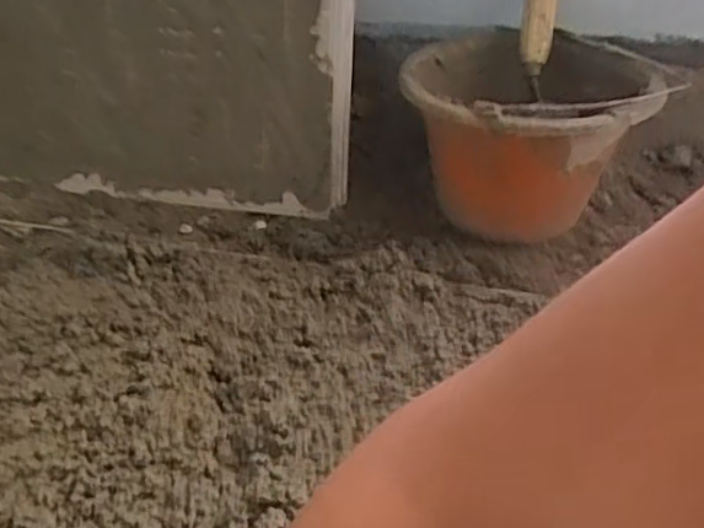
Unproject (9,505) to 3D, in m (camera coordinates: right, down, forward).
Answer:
(-0.245, 0.173, 0.525)

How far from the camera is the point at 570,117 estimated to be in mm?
699

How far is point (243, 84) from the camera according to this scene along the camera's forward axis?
80.4cm

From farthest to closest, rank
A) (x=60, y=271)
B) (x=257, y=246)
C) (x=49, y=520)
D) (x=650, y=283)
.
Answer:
(x=257, y=246), (x=60, y=271), (x=49, y=520), (x=650, y=283)

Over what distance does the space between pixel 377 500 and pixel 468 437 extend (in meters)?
0.035

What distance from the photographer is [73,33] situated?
839 mm

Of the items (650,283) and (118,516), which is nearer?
(650,283)

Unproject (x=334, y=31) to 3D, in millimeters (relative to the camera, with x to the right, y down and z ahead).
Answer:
(-19, -244, 793)

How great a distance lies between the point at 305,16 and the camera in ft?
2.615

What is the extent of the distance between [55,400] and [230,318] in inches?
6.41

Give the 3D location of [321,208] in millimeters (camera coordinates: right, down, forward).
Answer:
(-36, -64, 864)

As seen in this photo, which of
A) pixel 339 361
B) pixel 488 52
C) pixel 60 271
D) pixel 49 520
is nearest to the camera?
pixel 49 520

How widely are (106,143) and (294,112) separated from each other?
0.789ft

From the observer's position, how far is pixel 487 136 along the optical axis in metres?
0.696

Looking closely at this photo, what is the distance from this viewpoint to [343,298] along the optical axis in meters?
0.687

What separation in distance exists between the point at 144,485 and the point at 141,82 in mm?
493

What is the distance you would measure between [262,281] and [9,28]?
45.9cm

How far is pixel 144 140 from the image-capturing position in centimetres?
87.1

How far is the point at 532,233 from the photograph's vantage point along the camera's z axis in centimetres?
82.1

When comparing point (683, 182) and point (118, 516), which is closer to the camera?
point (118, 516)

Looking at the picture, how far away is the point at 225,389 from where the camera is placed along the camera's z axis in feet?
2.009

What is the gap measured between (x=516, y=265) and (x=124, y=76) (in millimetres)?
483

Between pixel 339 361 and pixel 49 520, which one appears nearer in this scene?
pixel 49 520
